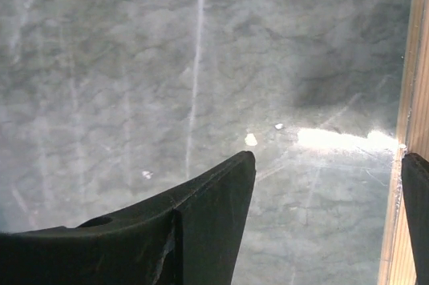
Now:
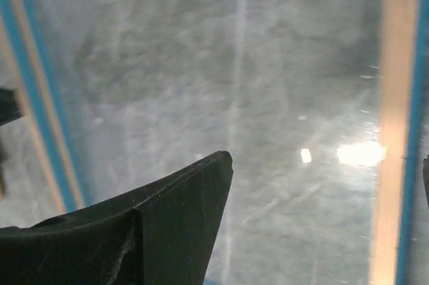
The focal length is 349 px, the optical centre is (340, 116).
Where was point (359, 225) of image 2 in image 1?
[344, 234]
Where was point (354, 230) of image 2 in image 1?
[337, 240]
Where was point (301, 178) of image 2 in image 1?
[277, 191]
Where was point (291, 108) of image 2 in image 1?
[266, 116]
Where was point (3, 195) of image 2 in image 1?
out of view
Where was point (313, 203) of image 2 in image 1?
[291, 216]
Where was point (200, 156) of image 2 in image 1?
[146, 173]
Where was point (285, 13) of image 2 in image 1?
[259, 7]
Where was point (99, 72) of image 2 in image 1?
out of view
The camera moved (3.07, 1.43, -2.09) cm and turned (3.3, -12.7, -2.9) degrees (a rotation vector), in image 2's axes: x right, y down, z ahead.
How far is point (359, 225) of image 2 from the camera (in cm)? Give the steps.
Match in image 1: (344, 234)
Lens distortion: small
Without the rotation = (344, 234) rotated by (-3.3, 12.7, 2.9) degrees = (417, 262)
Parallax in x = 417 − 359 = 58 px
Pixels from centre = 417 − 340 = 77 px
Depth = (focal length × move right − pixels from centre × move ahead) / parallax = (349 × 3.07 − 77 × (-2.09)) / 58 = (1071.43 − (-160.93)) / 58 = 1232.36 / 58 = 21.2 cm
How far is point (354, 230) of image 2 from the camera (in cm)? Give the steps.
Match in image 1: (337, 240)
Lens distortion: small
Without the rotation = (337, 240) rotated by (-3.3, 12.7, 2.9) degrees = (409, 268)
Parallax in x = 409 − 354 = 55 px
Pixels from centre = 409 − 340 = 69 px
Depth = (focal length × move right − pixels from centre × move ahead) / parallax = (349 × 3.07 − 69 × (-2.09)) / 55 = (1071.43 − (-144.21)) / 55 = 1215.64 / 55 = 22.1 cm
